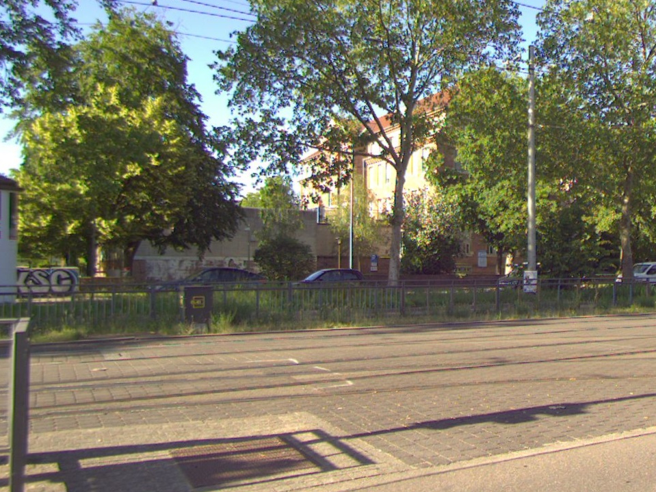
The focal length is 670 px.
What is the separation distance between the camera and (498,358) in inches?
359

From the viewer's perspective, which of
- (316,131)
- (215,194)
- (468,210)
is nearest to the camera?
(316,131)

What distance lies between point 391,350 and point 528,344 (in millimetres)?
2270

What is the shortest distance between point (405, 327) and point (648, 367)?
5821 mm

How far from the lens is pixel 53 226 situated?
128 ft

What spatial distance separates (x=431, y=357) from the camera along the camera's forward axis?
29.7 feet

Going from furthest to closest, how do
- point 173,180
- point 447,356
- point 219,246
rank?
point 219,246
point 173,180
point 447,356

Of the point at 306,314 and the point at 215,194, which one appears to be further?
the point at 215,194

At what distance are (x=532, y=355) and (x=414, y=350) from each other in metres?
1.76

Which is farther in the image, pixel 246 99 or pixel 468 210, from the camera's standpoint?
pixel 468 210

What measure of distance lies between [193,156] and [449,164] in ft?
80.8

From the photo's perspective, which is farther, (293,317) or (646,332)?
(293,317)

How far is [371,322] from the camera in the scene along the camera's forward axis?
13875 millimetres

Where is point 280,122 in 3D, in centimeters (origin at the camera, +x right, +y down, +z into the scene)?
(-192, -503, 2924)

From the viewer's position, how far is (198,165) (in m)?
44.3

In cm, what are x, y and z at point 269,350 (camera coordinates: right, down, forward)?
(-82, 147, 1016)

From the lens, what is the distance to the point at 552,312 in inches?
630

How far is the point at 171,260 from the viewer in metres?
62.2

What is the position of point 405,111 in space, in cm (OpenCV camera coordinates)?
(347, -575, 2965)

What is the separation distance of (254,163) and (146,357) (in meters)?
20.4

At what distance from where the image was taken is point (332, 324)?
13762 mm

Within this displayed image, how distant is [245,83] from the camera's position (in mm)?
28938

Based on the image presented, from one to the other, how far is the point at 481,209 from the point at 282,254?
69.1 ft
